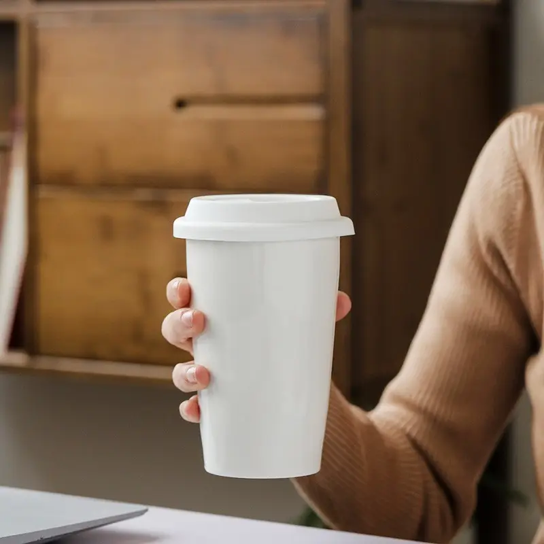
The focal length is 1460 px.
Question: What's larger, the ceramic travel mug or the drawer front located at (x=181, y=97)?
Answer: The drawer front, in real size.

Question: Hey, which is nearer the camera, the drawer front located at (x=181, y=97) or the white silicone lid located at (x=262, y=217)?
Answer: The white silicone lid is nearer.

Question: Guess how far the wooden drawer located at (x=106, y=273) is from the lens.
Answer: Roughly 183 centimetres.

